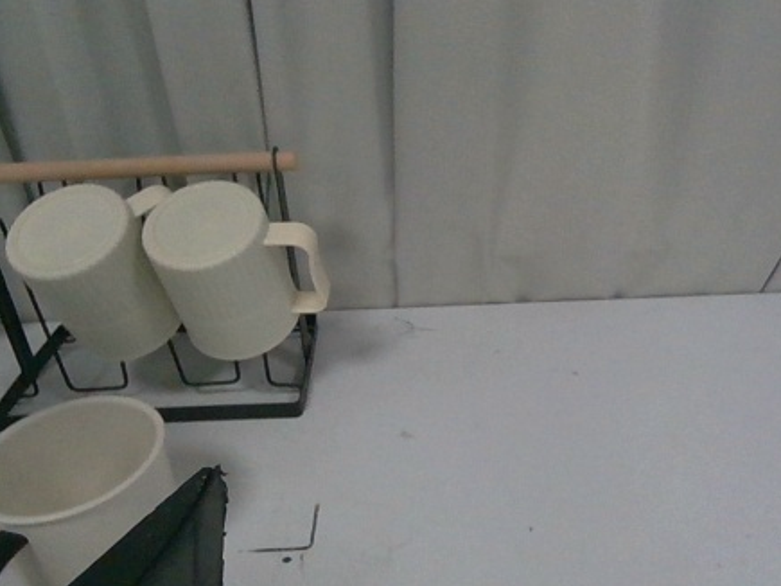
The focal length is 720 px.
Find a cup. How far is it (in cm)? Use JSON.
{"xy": [216, 248], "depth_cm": 41.9}
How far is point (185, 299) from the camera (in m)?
0.437
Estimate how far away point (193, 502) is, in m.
0.088
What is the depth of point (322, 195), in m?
0.567
